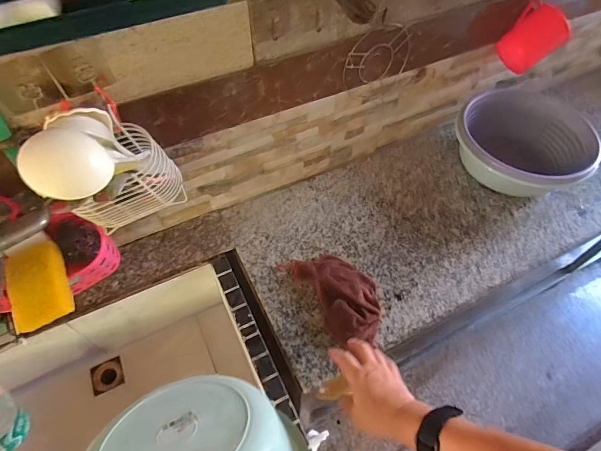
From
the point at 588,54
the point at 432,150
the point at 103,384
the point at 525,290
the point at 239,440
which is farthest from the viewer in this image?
the point at 525,290

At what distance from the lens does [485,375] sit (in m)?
1.395

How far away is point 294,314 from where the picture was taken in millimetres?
694

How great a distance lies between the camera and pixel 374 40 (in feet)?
2.217

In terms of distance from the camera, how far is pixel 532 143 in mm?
948

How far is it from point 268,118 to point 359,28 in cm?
22.4

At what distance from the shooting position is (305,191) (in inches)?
34.38

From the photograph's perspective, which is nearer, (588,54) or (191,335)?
(191,335)

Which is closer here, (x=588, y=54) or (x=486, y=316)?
(x=588, y=54)

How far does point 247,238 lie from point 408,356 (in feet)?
2.810

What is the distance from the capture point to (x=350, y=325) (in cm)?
65.1

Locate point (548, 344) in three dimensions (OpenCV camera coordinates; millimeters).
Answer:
(1002, 481, 1489)

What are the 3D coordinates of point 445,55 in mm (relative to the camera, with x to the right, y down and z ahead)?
(317, -371, 805)

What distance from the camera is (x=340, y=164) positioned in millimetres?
913

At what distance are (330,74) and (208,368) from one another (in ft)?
2.241

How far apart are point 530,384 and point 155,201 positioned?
1.507 meters

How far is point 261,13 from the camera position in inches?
21.39

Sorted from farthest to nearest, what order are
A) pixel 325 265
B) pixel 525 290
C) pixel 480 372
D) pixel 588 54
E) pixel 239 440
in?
pixel 525 290, pixel 480 372, pixel 588 54, pixel 325 265, pixel 239 440

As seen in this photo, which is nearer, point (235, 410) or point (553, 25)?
point (235, 410)

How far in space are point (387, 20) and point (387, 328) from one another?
0.558 meters

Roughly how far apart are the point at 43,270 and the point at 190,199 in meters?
0.288

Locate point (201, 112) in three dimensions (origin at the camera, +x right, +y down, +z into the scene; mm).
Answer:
(-165, -188, 615)

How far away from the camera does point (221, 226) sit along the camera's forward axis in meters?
0.801
